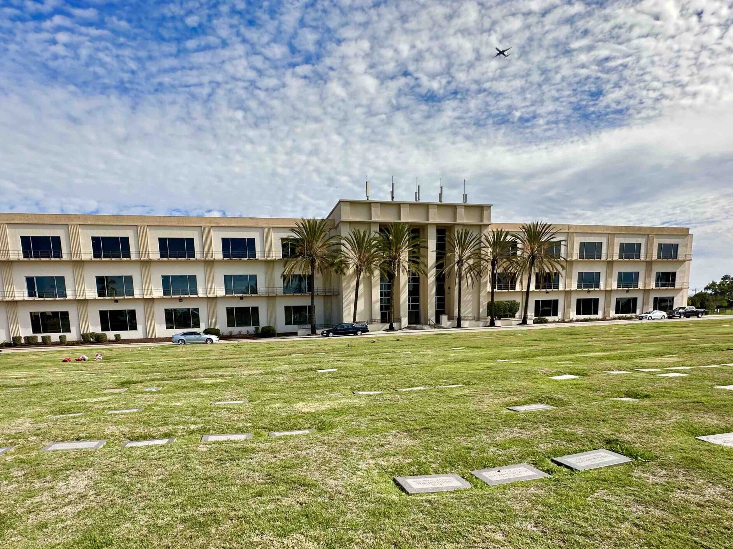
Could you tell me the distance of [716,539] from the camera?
10.4 feet

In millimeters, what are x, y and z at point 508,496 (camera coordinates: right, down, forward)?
(1521, 2428, 3885)

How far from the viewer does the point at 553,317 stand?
162ft

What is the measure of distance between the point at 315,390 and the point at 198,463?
15.4 feet

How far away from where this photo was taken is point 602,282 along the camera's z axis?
168 ft

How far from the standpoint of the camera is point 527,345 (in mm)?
19827

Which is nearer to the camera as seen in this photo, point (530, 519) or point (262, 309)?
point (530, 519)

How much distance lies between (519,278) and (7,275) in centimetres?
5774

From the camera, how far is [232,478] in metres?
4.28

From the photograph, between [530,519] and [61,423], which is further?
[61,423]

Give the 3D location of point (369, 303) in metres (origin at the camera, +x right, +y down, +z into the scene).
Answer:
(0.11, 3.46, 40.48)

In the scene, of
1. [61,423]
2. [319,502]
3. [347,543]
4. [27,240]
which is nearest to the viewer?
[347,543]

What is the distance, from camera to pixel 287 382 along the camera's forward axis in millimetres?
10395

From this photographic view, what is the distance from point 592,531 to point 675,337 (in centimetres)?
2386

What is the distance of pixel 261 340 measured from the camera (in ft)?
107

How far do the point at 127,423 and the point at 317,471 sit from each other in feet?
14.6

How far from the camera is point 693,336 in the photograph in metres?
21.3

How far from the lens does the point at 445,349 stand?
18.9 m

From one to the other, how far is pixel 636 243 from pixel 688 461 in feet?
194

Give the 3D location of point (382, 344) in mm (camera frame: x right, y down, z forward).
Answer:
(909, 4631, 22894)

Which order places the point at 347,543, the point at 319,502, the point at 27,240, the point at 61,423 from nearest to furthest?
the point at 347,543 → the point at 319,502 → the point at 61,423 → the point at 27,240

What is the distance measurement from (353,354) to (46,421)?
1252 centimetres

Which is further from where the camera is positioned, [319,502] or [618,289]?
[618,289]
